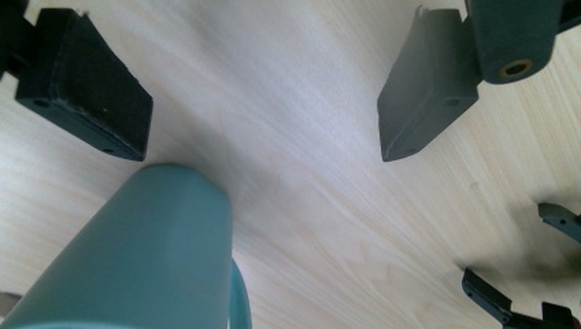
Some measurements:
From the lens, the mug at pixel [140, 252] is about 12.5 cm away.
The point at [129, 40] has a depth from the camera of 14.0 cm.
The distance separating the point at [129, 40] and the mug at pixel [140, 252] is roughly 9.8 cm.
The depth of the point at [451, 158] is 18.5 cm.
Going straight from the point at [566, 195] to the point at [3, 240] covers 40.5 cm.
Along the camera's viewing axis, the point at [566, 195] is 20.7 cm out.
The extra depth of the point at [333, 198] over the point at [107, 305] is 9.9 cm.
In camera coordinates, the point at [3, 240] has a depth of 21.7 cm.
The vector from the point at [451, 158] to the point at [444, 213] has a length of 5.2 cm.
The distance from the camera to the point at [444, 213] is 21.6 cm.
